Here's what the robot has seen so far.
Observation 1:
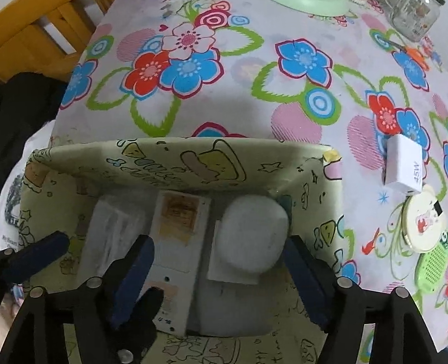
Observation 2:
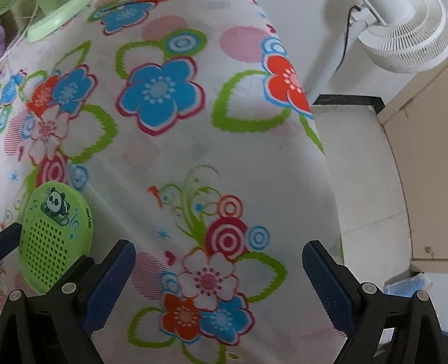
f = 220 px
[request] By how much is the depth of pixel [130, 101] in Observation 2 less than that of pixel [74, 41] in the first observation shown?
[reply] 23.7 cm
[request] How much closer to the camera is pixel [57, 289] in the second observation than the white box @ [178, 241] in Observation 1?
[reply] 9.7 cm
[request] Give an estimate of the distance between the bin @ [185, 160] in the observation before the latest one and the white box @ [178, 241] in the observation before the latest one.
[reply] Around 7.5 cm
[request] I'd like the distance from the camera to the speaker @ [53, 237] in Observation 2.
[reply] Around 11.6 cm
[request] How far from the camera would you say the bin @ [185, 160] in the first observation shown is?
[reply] Around 11.0 cm
